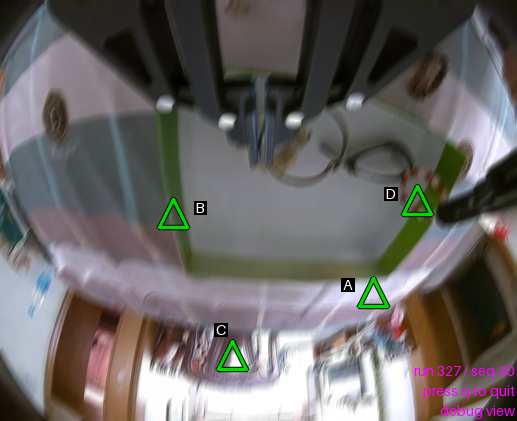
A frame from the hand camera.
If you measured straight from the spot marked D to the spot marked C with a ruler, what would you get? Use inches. 36.2 inches
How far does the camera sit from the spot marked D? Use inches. 7.7 inches
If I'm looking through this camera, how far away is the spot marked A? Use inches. 16.8 inches
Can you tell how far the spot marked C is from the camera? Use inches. 28.6 inches
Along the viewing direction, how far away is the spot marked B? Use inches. 6.3 inches
